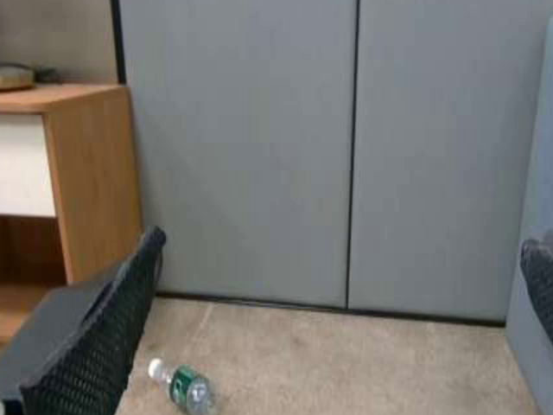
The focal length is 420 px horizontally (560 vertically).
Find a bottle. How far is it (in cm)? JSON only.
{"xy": [186, 389], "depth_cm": 75.1}
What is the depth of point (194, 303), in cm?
111.1
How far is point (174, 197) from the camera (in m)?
1.054
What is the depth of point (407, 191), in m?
0.976
